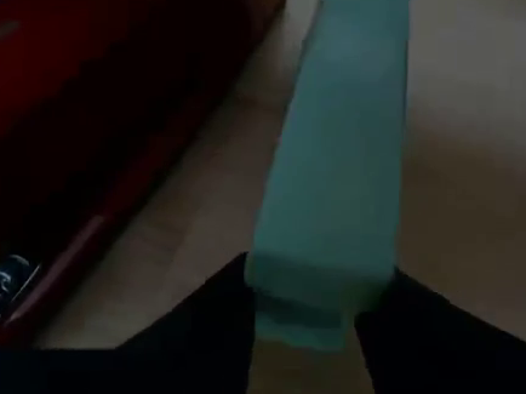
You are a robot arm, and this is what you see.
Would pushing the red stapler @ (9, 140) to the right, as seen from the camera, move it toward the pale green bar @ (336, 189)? Yes.
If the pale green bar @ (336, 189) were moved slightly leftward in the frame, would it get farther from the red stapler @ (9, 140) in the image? No.
